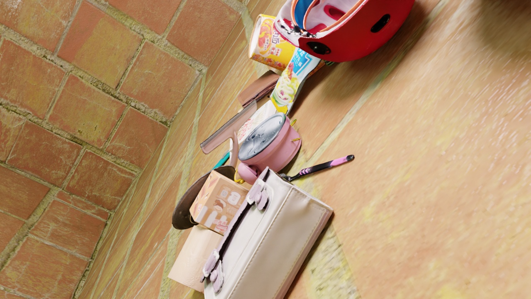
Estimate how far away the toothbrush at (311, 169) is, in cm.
59.2
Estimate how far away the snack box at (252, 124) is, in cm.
94.2
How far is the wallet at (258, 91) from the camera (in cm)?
96.9
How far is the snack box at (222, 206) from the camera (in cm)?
73.3
